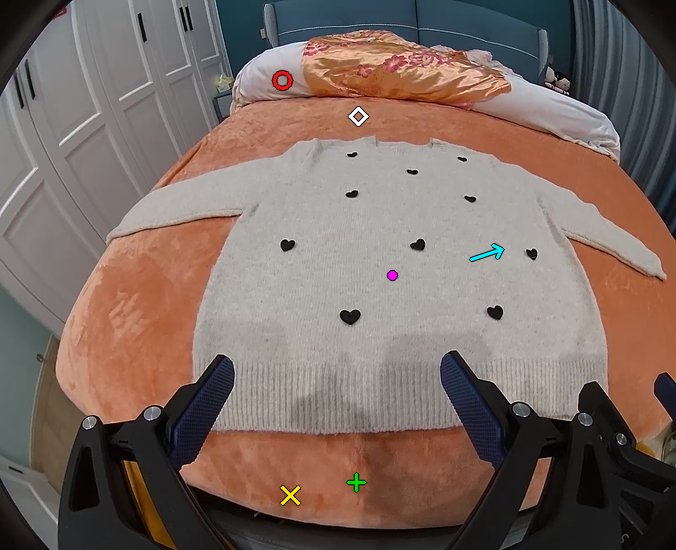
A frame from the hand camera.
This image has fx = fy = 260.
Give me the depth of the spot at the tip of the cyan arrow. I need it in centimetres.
29.2

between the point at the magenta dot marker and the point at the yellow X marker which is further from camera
point at the magenta dot marker

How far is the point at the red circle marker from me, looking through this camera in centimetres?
73.2

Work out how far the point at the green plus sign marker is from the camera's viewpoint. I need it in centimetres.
17.4

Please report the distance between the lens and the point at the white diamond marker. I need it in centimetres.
61.1

